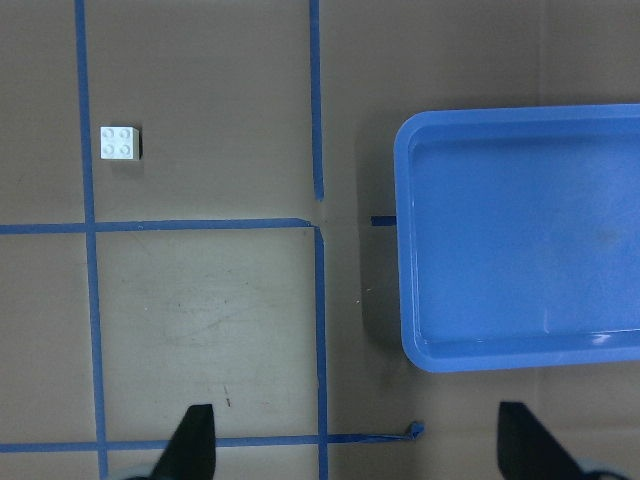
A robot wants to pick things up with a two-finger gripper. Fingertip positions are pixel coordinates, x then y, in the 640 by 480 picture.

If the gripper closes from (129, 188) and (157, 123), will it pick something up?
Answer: No

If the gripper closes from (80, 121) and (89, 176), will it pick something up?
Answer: No

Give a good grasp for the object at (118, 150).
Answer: [[96, 144], [148, 144]]

